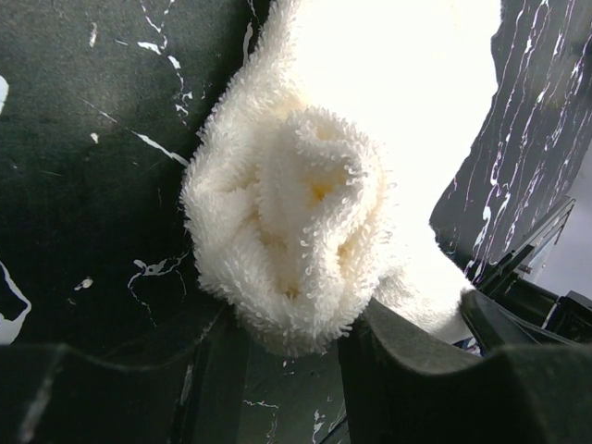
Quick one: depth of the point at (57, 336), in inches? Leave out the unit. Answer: 4.2
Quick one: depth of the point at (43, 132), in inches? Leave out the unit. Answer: 3.4
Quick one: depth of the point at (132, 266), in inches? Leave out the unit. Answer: 4.5
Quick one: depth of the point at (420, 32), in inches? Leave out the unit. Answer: 5.6
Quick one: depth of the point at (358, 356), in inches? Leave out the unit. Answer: 3.5
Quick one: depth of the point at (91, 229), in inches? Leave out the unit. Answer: 4.0
